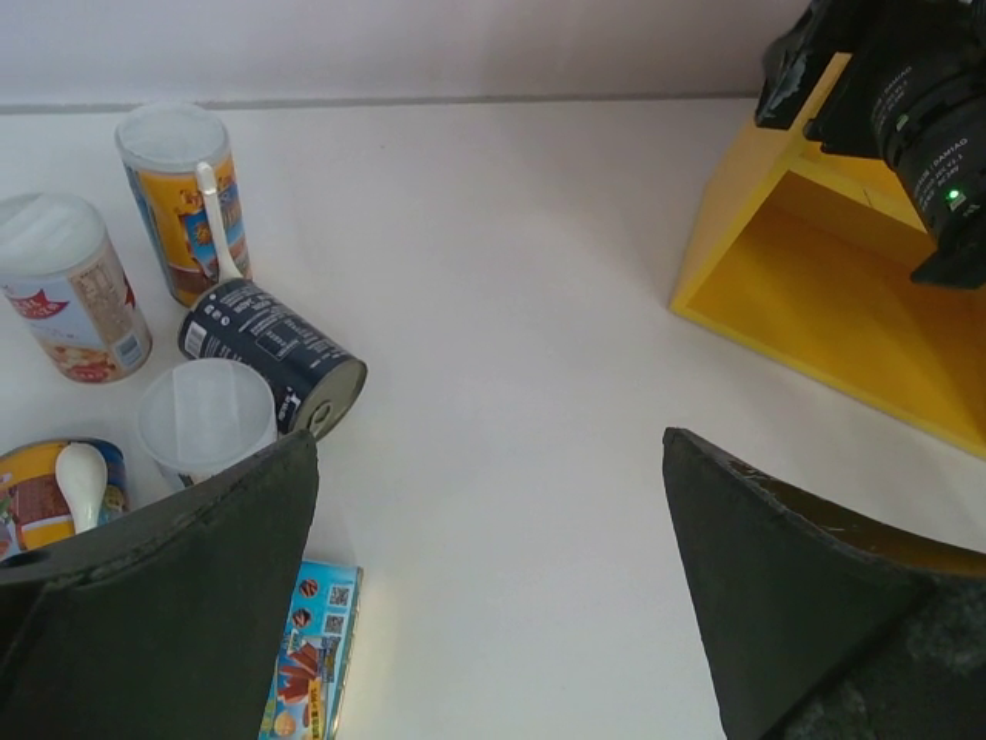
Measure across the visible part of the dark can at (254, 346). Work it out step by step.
True size ≈ 12.5 cm
Edge pixels: (195, 302), (344, 414)
Size in the image = √((344 − 195)² + (414 − 302)²) = 186 px
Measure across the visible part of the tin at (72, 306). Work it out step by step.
True size ≈ 13.0 cm
Edge pixels: (26, 195), (104, 381)
Size in the image = √((104 − 26)² + (381 − 195)²) = 202 px
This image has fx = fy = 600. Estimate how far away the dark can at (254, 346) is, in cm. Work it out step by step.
Depth = focal length × true size ÷ size in the image = 600 × 12.5 ÷ 186 = 40.3 cm
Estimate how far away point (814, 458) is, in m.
0.528
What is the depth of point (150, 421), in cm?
29.9
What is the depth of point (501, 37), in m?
0.698
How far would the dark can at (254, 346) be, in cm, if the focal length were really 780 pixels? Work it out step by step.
Depth = focal length × true size ÷ size in the image = 780 × 12.5 ÷ 186 = 52.4 cm
